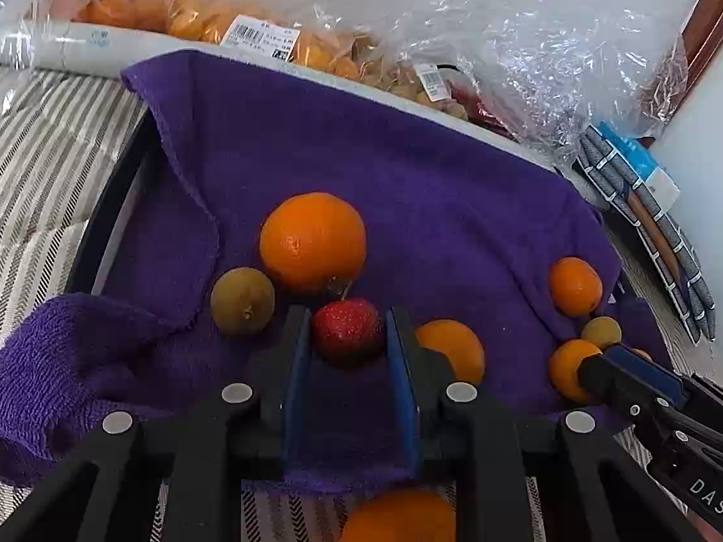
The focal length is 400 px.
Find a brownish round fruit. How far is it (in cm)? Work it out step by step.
Location: (243, 300)
Endpoints: (242, 266), (242, 336)
Apparent size = 336 - 266 = 70 px
Real size ≈ 2.5 cm
Distance = focal length * real size / apparent size = 400 * 2.5 / 70 = 14.3 cm
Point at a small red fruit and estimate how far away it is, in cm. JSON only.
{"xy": [346, 332], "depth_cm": 11.1}
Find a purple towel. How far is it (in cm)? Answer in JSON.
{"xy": [417, 182], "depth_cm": 25.8}
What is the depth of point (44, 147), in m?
0.163
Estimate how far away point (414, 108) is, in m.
0.284
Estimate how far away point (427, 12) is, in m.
0.338
